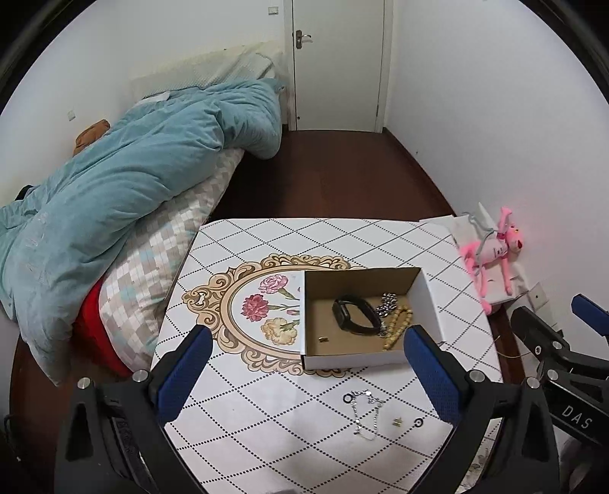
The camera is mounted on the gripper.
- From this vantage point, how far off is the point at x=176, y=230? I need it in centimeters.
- roughly 45.4 cm
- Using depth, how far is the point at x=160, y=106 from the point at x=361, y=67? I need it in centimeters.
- roughly 168.9 cm
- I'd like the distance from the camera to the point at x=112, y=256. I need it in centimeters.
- roughly 34.0 cm
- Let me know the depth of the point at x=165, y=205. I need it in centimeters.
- roughly 49.2 cm
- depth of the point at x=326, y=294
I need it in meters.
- roughly 0.352 m
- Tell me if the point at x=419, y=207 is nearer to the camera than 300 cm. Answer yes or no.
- yes
